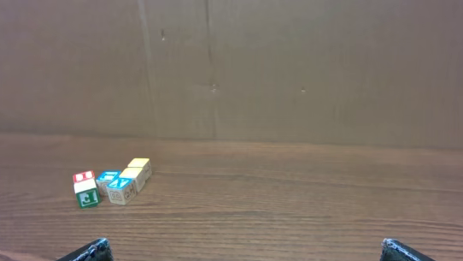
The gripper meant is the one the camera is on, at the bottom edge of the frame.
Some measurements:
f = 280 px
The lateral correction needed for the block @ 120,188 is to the left.
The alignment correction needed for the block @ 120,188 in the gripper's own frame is 0.190 m left and 0.153 m down.
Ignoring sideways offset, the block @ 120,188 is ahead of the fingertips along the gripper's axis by 0.286 m.
